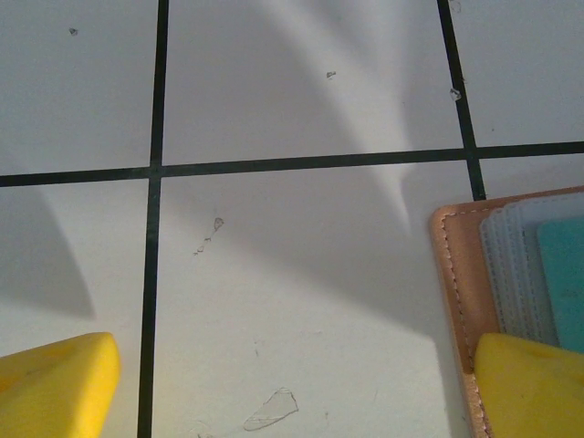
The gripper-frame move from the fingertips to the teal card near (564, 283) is 7 centimeters right, 2 centimeters up and 1 centimeter forward.
